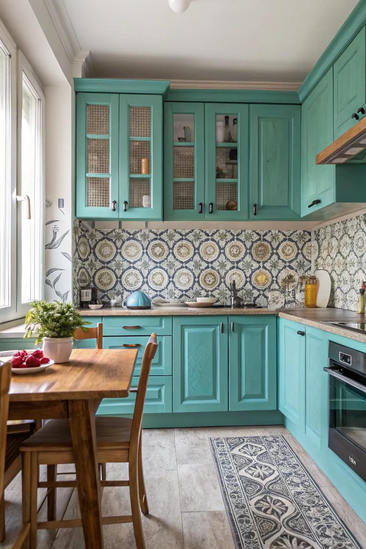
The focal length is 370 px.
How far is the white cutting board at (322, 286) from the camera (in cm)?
322.7
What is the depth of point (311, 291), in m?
3.271
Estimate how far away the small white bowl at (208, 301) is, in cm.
314.6
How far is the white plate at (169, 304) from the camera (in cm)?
321.5
